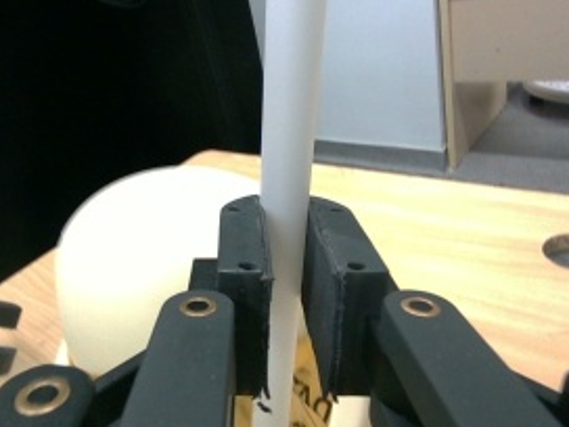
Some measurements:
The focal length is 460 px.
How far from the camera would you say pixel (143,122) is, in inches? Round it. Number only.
63
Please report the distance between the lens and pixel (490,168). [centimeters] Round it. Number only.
158
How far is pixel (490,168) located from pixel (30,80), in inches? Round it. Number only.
58
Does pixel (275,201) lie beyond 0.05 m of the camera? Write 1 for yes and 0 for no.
1
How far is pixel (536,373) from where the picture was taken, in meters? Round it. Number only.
0.31
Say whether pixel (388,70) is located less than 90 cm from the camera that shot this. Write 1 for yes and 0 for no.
0
